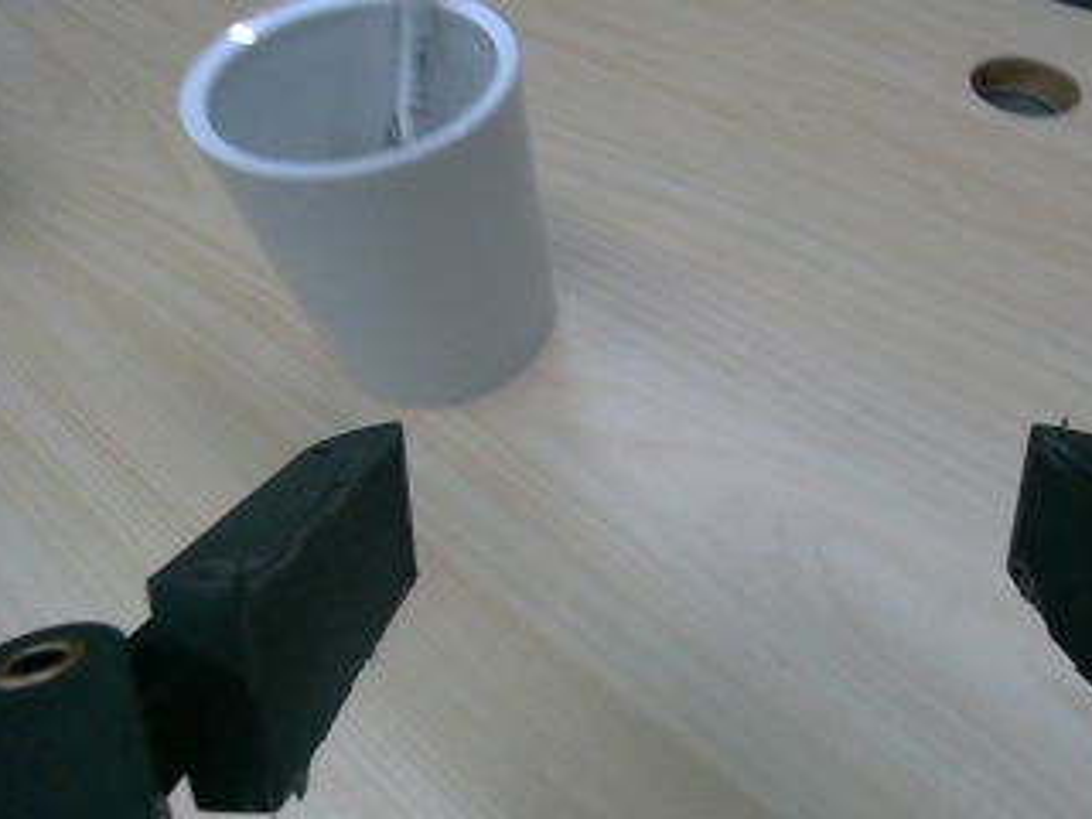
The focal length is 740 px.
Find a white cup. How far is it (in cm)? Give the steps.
Pixel: (400, 230)
Edges: (247, 221), (534, 179)
Size in pixels = sqrt((534 - 247)**2 + (221 - 179)**2) = 290 px
Real size ~ 7.6 cm
Distance from the camera = focal length * real size / size in pixels = 740 * 7.6 / 290 = 19.4 cm
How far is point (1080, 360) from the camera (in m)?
0.25
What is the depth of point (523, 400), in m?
0.25
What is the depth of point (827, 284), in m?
0.28
